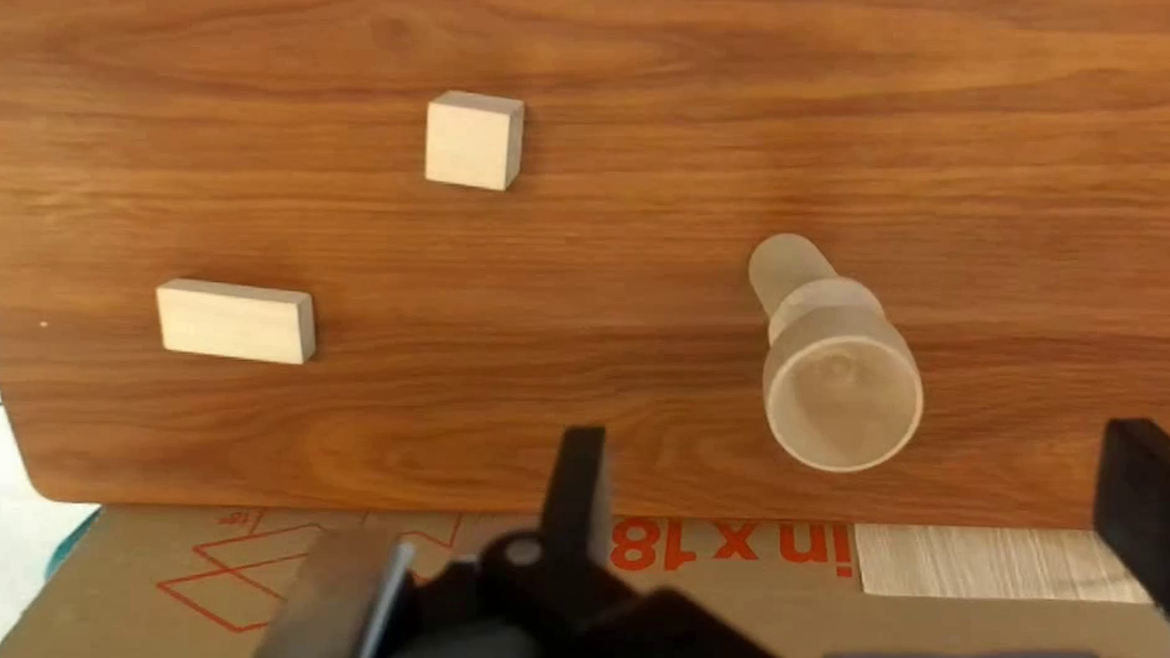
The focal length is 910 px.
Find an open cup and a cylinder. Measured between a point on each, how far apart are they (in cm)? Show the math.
Open cup: pixel (842, 405), depth: about 28.6 cm
Cylinder: pixel (787, 265), depth: about 35.0 cm
Offset across the image: about 5.2 cm
Depth offset = 35.0 - 28.6 = 6.4 cm
Distance = sqrt(offset across the image^2 + depth offset^2) = sqrt(5.2^2 + 6.4^2) = 8.2 cm
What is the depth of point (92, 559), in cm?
43.9
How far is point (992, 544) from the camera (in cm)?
43.9
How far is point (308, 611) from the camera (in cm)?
10.1
